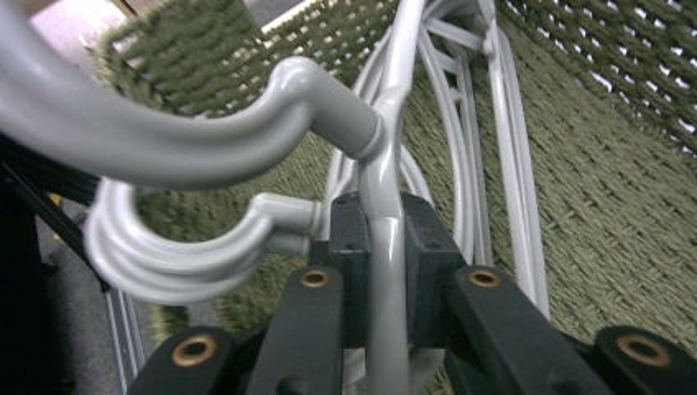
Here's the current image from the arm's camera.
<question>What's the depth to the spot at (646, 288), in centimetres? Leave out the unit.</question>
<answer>18.1</answer>
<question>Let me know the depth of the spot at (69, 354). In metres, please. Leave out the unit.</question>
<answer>1.007</answer>
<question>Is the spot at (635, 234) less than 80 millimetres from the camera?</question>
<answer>Nope</answer>
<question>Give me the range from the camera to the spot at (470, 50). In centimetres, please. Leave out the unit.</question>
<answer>25.2</answer>
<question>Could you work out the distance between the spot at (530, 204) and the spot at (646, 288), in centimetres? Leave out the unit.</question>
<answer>6.8</answer>
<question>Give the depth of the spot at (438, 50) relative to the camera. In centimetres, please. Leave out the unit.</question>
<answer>25.5</answer>
